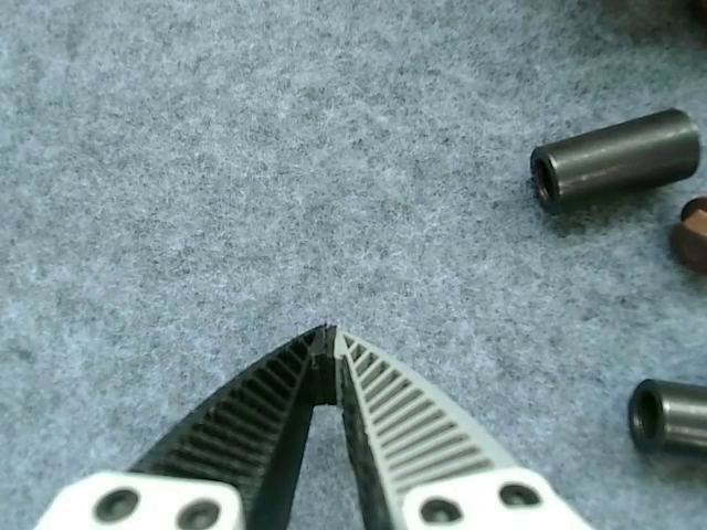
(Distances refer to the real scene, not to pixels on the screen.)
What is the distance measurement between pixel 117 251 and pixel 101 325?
0.067 ft

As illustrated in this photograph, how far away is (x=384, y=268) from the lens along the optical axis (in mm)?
131

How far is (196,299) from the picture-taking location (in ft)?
0.440

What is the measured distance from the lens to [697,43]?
12.9 centimetres

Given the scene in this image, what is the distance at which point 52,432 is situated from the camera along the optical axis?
133mm

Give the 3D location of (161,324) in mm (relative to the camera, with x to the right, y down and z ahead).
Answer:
(-52, 16, 134)

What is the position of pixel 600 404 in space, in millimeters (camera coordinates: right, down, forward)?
(60, 35, 122)

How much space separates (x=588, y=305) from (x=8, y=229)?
0.158m

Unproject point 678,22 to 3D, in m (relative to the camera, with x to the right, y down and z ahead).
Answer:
(0.085, -0.063, 0.130)

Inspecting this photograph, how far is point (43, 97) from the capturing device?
5.66 inches

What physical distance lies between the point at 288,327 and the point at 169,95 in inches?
2.89

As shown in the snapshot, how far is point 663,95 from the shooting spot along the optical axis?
129 mm

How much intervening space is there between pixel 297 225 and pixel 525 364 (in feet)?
0.225

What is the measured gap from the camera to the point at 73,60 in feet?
0.472

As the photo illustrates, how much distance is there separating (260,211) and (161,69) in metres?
0.050

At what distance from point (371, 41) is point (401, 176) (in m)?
0.039

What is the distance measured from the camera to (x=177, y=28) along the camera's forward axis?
142 millimetres

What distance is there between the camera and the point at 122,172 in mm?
140
